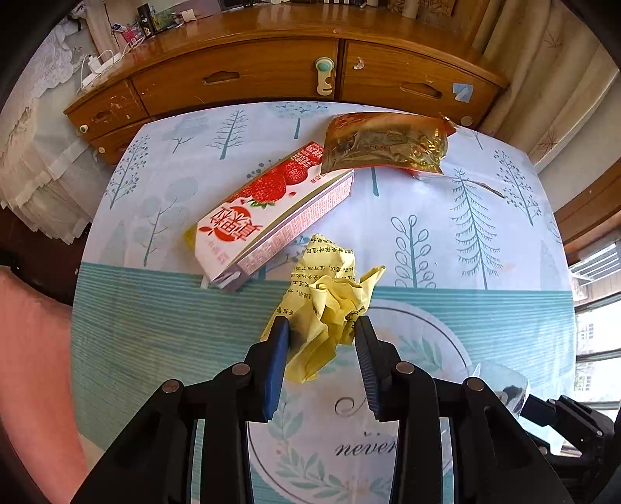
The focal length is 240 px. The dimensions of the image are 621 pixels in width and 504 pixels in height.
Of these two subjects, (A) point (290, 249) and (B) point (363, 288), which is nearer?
(B) point (363, 288)

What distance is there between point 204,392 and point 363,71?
510 mm

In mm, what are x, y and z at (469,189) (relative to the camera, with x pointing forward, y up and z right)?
(226, 88, 171)

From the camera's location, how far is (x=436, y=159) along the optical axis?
160mm

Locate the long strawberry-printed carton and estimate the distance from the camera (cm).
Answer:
(272, 217), 16.2 cm

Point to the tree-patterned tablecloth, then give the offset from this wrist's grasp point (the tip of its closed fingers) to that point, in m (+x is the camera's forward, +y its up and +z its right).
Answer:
[446, 233], offset (0.076, 0.067, 0.123)

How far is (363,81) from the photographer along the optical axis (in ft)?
1.178

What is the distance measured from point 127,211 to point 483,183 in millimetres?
434

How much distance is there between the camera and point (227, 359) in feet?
0.555

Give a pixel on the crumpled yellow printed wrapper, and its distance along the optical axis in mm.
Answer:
(330, 306), 112 mm

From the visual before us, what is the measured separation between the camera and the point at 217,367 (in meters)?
0.167

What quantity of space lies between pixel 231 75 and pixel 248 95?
0.221 ft

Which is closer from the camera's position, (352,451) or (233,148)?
(352,451)

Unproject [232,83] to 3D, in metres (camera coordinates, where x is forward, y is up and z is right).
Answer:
(0.374, 0.393, -0.189)

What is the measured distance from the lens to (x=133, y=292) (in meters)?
0.183

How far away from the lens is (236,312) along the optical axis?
18.1cm

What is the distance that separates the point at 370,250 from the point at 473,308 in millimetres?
112

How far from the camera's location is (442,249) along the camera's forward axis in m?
0.201

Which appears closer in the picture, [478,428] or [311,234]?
[478,428]

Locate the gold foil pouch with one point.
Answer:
[384, 142]

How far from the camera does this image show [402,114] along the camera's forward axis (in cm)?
17.0
